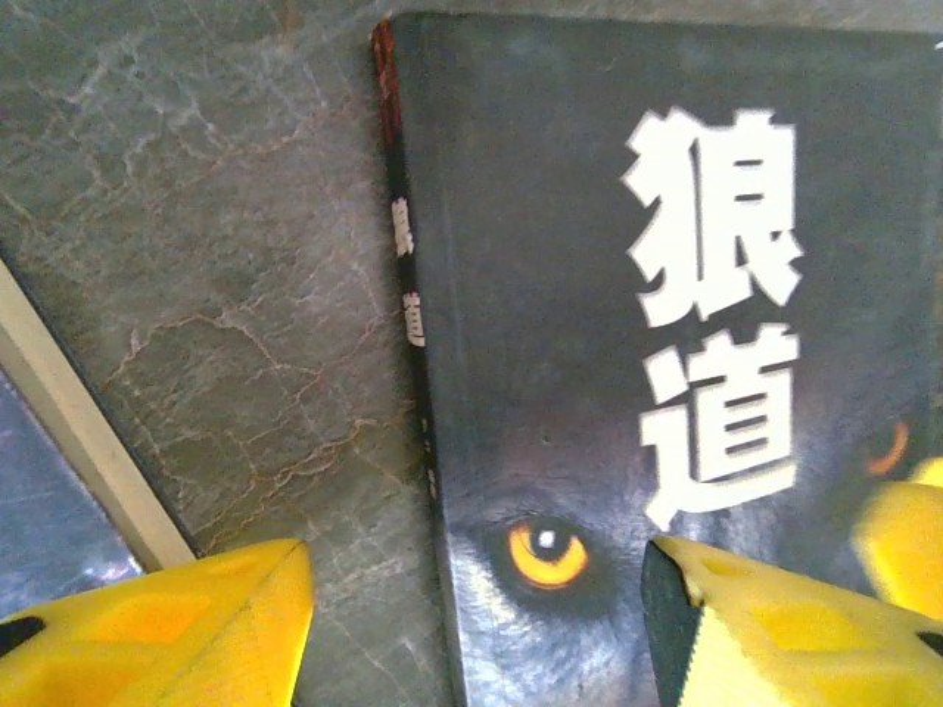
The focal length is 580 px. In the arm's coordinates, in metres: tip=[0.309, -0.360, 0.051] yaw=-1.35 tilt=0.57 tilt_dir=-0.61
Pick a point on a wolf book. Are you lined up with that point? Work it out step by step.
Wolf book: at (590, 295)
Where the gripper would land: (406, 506)
Error right in the image ≈ 0.037 m
Error up in the image ≈ 0.044 m
Image right, in the arm's axes = (cos(yaw), sin(yaw)) = (cos(-1.35), sin(-1.35)) = (0.219, -0.976)
Image up, in the arm's axes = (-sin(yaw), cos(yaw)) = (0.976, 0.219)
Move = error right × image right + error up × image up = 0.037 × (0.219, -0.976) + 0.044 × (0.976, 0.219) = (0.051, -0.026) m
Goal = tip + move = (0.309, -0.360) + (0.051, -0.026) = (0.360, -0.386) m
Length of the move = √(0.051² + (-0.026)²) = 0.057 m
Lined up (within 0.02 m)? 0.057 ≥ 0.02, so no
